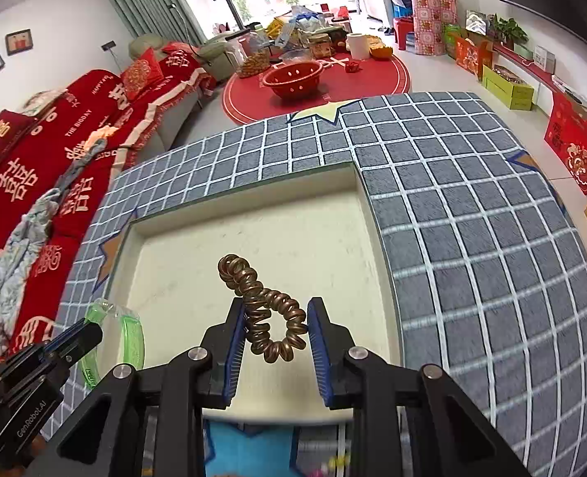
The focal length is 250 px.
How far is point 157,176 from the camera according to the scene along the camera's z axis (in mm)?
405

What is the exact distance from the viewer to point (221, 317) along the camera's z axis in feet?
0.698

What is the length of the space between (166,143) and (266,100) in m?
0.971

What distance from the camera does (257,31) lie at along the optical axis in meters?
0.952

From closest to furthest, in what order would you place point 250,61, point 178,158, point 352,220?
point 352,220, point 178,158, point 250,61

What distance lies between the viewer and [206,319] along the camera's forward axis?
21.5 cm

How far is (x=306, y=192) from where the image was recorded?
0.846ft

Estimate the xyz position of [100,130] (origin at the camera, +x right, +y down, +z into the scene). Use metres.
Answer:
(-1.139, -0.661, 1.088)

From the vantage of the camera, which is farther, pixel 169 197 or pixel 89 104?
pixel 89 104

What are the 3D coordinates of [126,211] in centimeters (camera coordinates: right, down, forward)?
(-29.3, -5.0, 37.7)

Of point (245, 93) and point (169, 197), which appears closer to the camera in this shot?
point (169, 197)

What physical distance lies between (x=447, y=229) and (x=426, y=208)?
30 millimetres

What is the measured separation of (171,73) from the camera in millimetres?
1523

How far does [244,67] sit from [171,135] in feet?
2.672

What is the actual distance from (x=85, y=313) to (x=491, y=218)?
1.733 feet

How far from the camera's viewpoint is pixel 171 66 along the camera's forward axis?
1.515 metres

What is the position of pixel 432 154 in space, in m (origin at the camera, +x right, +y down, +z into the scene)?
(0.164, -0.097, 0.255)

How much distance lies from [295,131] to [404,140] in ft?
0.513

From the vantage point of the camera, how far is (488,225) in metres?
0.190

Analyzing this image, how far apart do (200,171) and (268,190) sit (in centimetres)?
16.7

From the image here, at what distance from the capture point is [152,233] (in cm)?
30.1

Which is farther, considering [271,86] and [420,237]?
[271,86]

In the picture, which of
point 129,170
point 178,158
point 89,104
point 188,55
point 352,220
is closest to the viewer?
point 352,220
